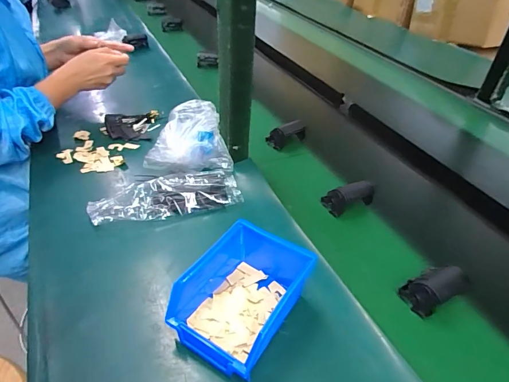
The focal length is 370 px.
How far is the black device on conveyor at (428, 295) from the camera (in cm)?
45.2
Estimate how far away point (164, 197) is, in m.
0.555
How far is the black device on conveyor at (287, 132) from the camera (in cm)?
73.3
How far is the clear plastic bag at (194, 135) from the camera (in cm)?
61.9
